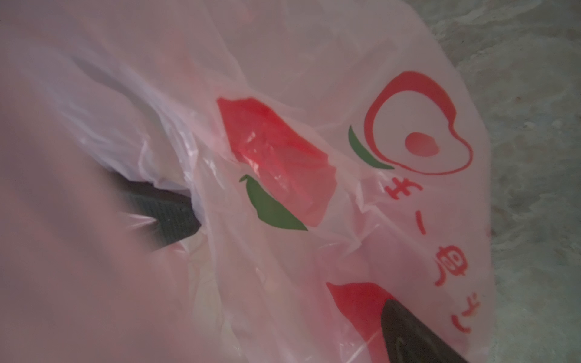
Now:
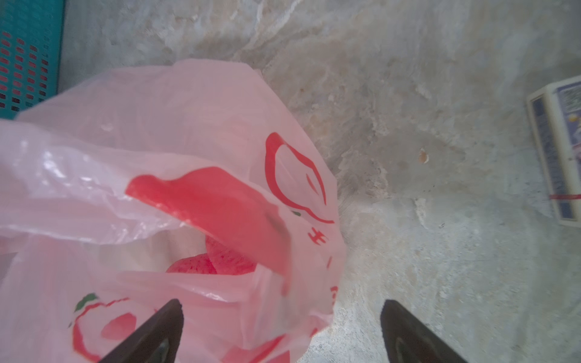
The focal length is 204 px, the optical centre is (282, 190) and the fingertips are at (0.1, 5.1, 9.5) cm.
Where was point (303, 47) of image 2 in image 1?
[544, 48]
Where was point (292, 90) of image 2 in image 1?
[505, 94]
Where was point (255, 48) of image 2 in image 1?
[472, 25]
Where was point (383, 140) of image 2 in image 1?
out of view
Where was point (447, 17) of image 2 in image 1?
out of view
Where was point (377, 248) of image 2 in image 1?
[540, 314]
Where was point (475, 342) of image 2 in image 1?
out of view
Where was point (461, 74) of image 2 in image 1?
out of view
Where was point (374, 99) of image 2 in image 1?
out of view
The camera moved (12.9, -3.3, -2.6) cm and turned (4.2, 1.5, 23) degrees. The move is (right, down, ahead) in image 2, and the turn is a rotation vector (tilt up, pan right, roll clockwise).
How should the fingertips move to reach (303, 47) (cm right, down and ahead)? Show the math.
In image 1: (544, 48)
Lens distortion: small
With the camera's turn undone = (544, 48) rotated by (-4.2, -1.5, -23) degrees = (449, -8)
Disparity in x = 449 - 303 = 146 px
Pixels from centre = 449 - 282 = 167 px
Depth = (focal length * move right - pixels from centre * move ahead) / disparity = (204 * 12.9 - 167 * (-2.6)) / 146 = (2631.6 - (-434.2)) / 146 = 3065.8 / 146 = 21.0 cm
Right of the camera: about 2.2 cm
Down from the camera: about -13.8 cm
Offset = (right, down, depth) - fingertips = (2.2, -13.8, 21.0) - (0.1, 5.1, 9.5) = (2.1, -18.9, 11.5) cm
If I closed now, would that point be between the fingertips? no
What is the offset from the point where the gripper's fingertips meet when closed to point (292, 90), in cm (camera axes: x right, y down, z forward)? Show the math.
In image 1: (505, 94)
Lens distortion: small
With the camera's turn undone = (505, 94) rotated by (-4.2, -1.5, -23) degrees = (436, 41)
Disparity in x = 436 - 292 = 144 px
Pixels from centre = 436 - 282 = 154 px
Depth = (focal length * move right - pixels from centre * move ahead) / disparity = (204 * 12.9 - 154 * (-2.6)) / 144 = (2631.6 - (-400.4)) / 144 = 3032 / 144 = 21.1 cm
Right of the camera: about 1.1 cm
Down from the camera: about -9.6 cm
Offset = (right, down, depth) - fingertips = (1.1, -9.6, 21.1) - (0.1, 5.1, 9.5) = (1.0, -14.7, 11.6) cm
If I closed now, would that point be between the fingertips? no
